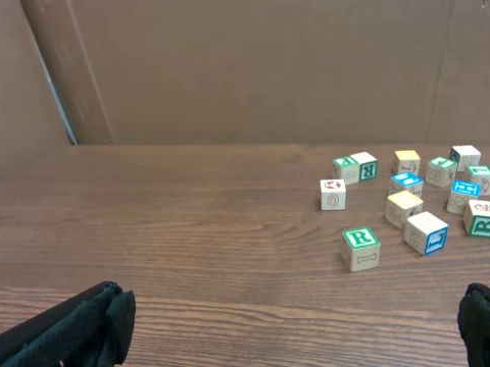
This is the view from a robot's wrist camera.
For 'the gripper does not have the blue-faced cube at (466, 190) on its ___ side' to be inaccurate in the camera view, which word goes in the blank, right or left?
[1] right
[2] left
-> [1] right
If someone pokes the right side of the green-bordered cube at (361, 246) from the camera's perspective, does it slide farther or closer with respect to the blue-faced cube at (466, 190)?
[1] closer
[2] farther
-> [2] farther
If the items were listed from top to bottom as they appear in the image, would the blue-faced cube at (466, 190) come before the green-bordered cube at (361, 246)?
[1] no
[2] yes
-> [2] yes
